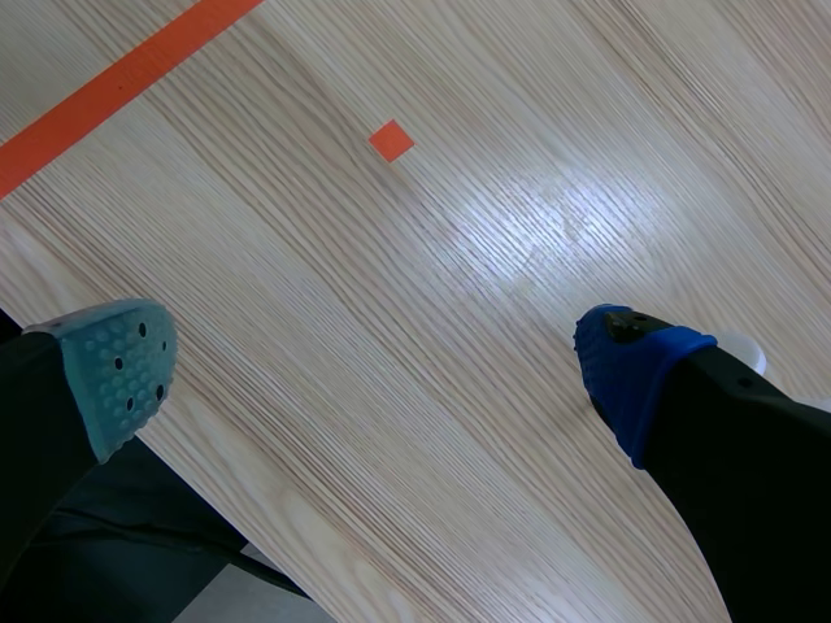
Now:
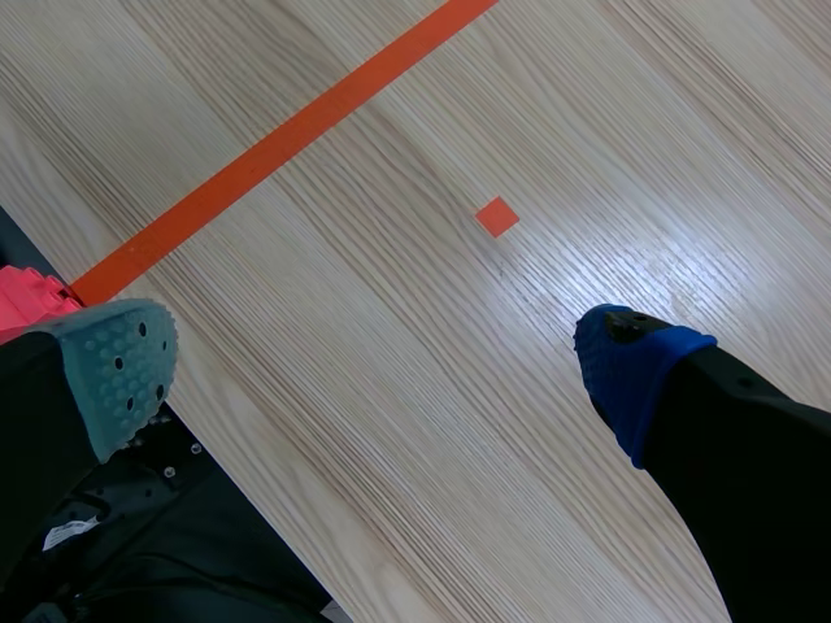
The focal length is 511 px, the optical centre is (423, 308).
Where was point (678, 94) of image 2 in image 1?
[573, 17]
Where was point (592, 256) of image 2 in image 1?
[488, 182]
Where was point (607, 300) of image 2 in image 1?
[502, 225]
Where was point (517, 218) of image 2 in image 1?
[412, 143]
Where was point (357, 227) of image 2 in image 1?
[243, 152]
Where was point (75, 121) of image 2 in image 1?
out of view
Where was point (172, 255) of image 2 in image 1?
[30, 181]
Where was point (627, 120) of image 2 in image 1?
[523, 43]
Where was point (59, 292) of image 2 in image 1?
out of view
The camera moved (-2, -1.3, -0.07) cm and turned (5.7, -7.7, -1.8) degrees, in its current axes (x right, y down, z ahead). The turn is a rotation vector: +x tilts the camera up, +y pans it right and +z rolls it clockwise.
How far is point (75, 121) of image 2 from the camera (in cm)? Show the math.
Match in image 1: out of view, so can't triangulate
Depth ≈ 28.9 cm
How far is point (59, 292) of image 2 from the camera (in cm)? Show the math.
Match in image 1: out of view, so can't triangulate
Depth ≈ 27.0 cm
